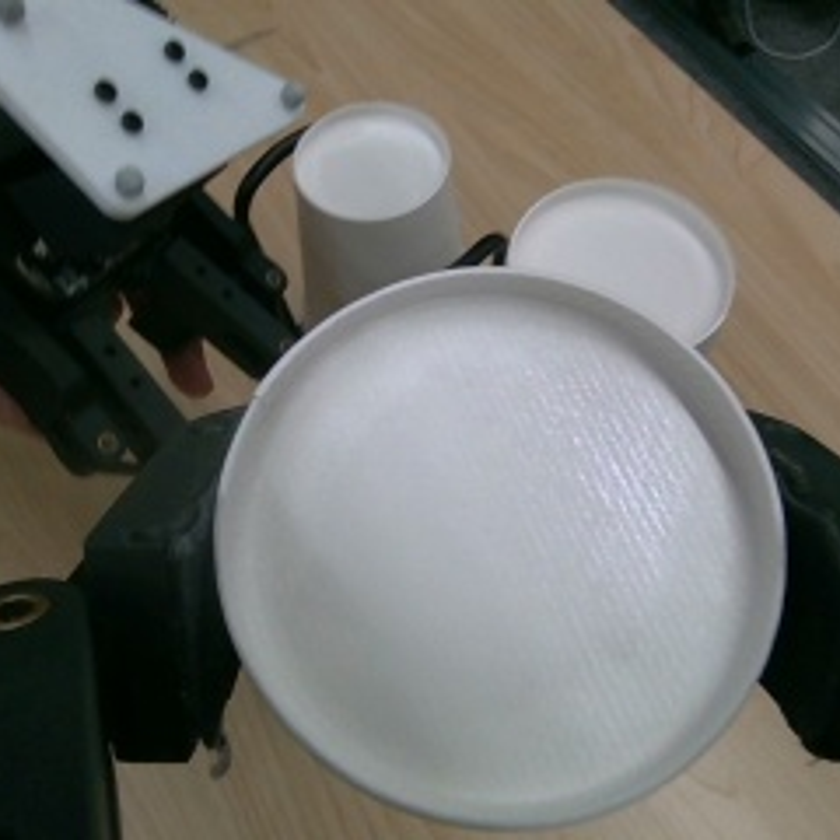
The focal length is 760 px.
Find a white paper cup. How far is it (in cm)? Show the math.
Location: (376, 201)
Endpoints: (298, 216), (451, 204)
Apparent size = sqrt((451 - 298)**2 + (216 - 204)**2) = 153 px
Actual size ~ 5.3 cm
Depth = focal length * actual size / apparent size = 760 * 5.3 / 153 = 26.3 cm
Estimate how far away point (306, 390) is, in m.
0.078
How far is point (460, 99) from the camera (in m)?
0.478
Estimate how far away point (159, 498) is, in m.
0.075
